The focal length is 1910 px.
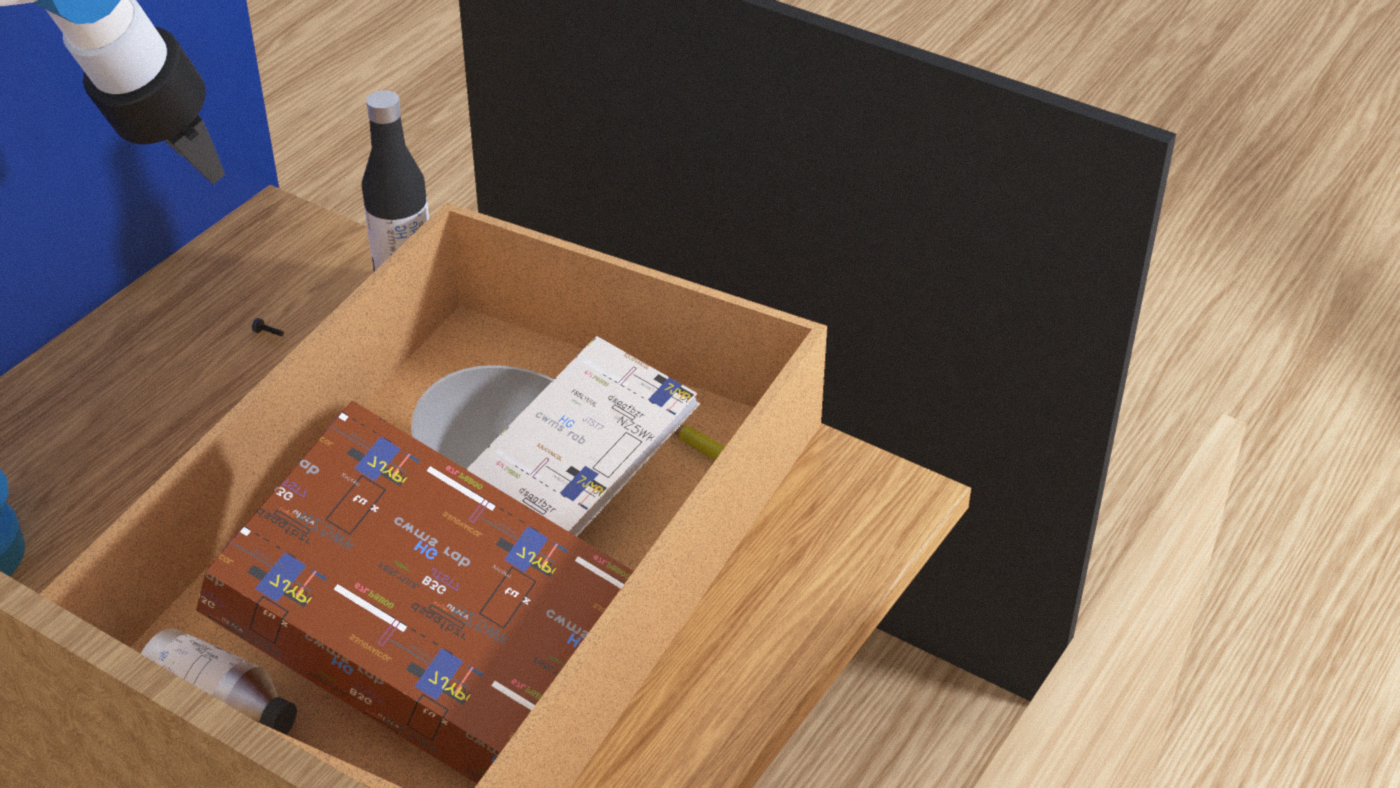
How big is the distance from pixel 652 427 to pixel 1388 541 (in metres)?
1.396

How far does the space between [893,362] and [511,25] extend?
1.945ft

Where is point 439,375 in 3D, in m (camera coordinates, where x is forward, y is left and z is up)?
(1.822, 0.248, 0.018)

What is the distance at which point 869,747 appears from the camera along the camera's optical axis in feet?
7.706

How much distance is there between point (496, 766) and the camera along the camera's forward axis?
1337 mm

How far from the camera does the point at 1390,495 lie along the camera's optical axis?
105.47 inches

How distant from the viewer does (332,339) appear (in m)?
1.703

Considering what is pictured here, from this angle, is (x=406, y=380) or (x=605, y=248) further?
(x=605, y=248)

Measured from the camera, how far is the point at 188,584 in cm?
161.8

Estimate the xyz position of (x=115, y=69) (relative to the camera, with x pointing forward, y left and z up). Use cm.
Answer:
(152.2, 46.6, 25.8)

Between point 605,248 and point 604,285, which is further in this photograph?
point 605,248

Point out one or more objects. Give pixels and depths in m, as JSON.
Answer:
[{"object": "book", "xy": [585, 435], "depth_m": 1.642}, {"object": "bottle", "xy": [390, 181], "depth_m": 1.796}]

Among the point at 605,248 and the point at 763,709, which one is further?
the point at 605,248

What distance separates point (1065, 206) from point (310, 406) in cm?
77.7

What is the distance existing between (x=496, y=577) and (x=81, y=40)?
533mm

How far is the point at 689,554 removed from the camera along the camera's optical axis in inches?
61.08

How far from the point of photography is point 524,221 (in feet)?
7.942

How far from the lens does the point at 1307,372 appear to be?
2873 millimetres
